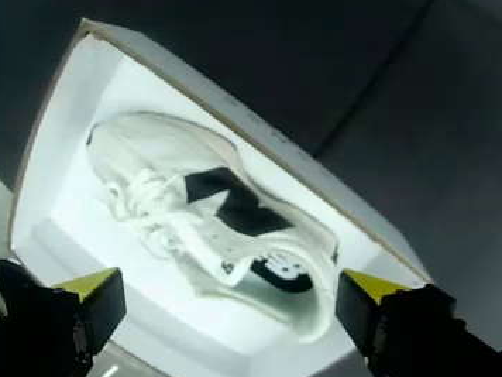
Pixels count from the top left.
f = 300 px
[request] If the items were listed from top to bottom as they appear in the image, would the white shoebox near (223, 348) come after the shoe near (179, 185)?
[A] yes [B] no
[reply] A
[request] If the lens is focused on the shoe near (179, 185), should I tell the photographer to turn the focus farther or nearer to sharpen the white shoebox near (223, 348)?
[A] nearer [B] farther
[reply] B
